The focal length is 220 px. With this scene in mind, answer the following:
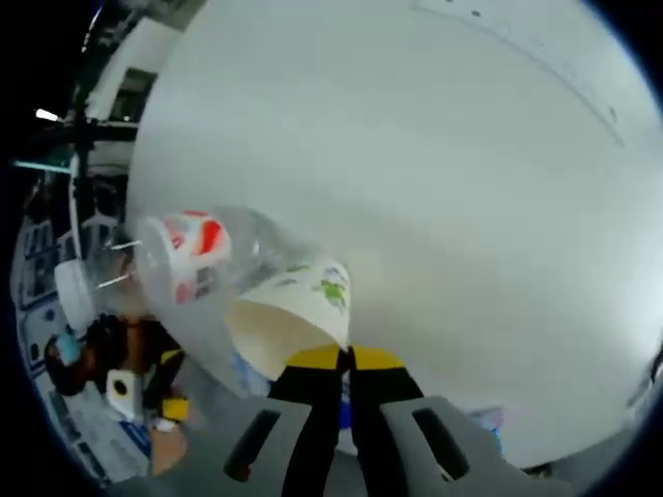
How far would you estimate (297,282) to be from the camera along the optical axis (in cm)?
11.9

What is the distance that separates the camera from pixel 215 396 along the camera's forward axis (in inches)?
10.80

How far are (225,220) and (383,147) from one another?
4.97 inches

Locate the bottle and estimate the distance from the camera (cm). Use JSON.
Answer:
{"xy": [202, 261], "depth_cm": 10.6}

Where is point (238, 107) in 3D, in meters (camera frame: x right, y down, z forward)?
(-0.108, -0.147, 0.175)

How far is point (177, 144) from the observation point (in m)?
0.208

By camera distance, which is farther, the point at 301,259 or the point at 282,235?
the point at 282,235

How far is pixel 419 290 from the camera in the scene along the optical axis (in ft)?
0.539

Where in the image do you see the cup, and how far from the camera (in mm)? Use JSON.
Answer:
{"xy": [298, 309], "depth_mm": 97}

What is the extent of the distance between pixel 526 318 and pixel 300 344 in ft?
0.632

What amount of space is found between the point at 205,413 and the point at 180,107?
1.603 ft

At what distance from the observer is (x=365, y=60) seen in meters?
0.136

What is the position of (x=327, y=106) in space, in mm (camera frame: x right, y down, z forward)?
(-12, -118, 154)

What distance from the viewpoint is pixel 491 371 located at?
0.517 feet

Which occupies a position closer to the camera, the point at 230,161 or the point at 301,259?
the point at 301,259

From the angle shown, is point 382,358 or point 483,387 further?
point 483,387

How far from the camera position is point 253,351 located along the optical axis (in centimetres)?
10.8

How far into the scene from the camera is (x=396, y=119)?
14.3cm

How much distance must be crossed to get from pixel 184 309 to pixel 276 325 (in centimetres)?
26.4
